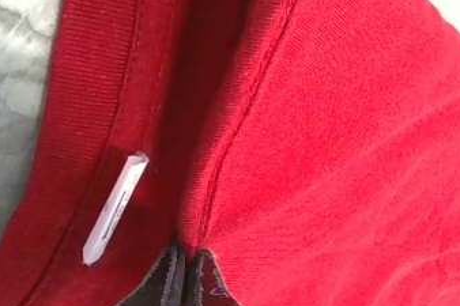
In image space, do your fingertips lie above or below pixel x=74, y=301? above
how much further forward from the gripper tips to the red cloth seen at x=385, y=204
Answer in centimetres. around 6.2 centimetres
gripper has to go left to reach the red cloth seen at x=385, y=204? no
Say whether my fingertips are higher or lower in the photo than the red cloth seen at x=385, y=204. lower
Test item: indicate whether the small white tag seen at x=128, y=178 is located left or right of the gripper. left
